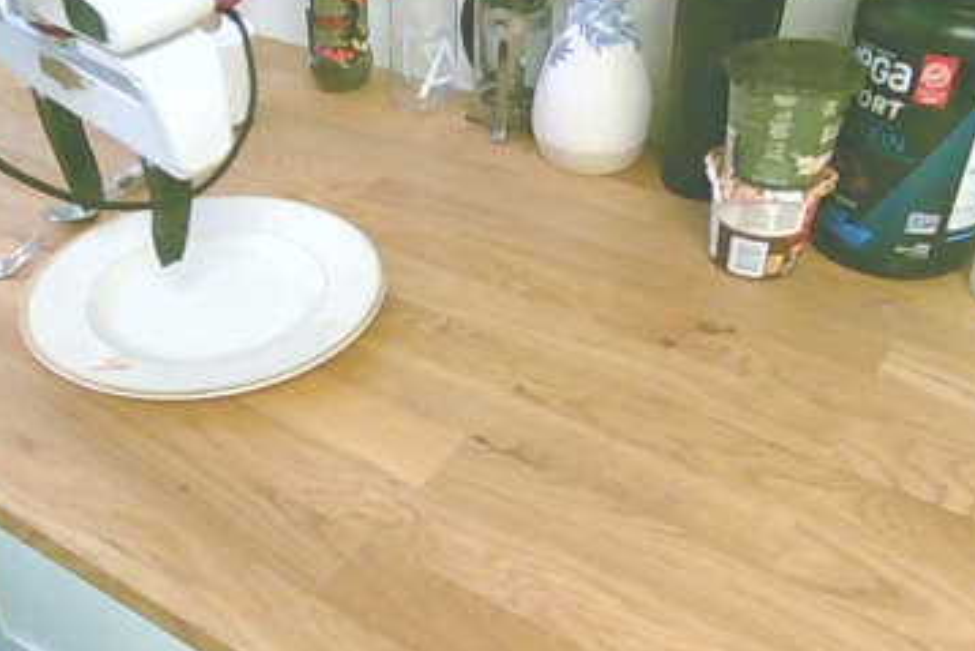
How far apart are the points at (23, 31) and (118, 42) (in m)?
0.131
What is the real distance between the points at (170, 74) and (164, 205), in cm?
10.8
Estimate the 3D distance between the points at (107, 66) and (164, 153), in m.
0.056
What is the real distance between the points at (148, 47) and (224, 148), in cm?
7.0
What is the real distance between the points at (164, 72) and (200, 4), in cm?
4.0
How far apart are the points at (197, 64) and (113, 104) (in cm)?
6.8
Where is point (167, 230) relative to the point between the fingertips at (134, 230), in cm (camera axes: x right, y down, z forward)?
3.5, 0.7, -5.2
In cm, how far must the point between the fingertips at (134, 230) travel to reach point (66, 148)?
6.6
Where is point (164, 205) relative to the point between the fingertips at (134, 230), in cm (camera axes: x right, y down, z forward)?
3.8, -0.6, -6.9
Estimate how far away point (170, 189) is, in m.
0.639
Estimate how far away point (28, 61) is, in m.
0.643
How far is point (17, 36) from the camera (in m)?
0.635
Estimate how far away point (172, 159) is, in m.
0.587
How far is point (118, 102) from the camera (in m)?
0.596
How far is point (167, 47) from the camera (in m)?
0.555
